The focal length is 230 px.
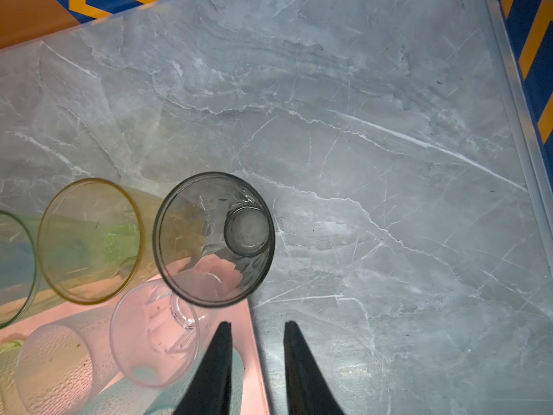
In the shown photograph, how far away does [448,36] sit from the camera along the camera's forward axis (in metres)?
0.290

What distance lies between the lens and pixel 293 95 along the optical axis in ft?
0.977

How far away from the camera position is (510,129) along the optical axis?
0.279 meters

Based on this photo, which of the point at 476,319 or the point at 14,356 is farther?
the point at 476,319

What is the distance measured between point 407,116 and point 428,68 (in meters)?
0.061

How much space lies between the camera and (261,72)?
0.993 ft

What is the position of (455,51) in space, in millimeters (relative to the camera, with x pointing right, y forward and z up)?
(212, 288, 174)

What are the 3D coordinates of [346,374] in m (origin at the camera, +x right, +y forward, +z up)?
(0.079, 0.274, -0.176)

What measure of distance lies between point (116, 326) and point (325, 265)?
8.63 inches

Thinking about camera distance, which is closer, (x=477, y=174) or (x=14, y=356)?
(x=14, y=356)

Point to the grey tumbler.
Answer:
[214,238]

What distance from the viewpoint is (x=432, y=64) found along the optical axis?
28.9 centimetres

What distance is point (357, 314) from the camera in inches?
10.89

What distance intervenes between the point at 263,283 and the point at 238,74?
25.6 cm

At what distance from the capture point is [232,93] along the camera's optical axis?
30.4 cm

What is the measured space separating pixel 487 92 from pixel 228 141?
310mm

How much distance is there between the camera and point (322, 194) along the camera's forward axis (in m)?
0.288
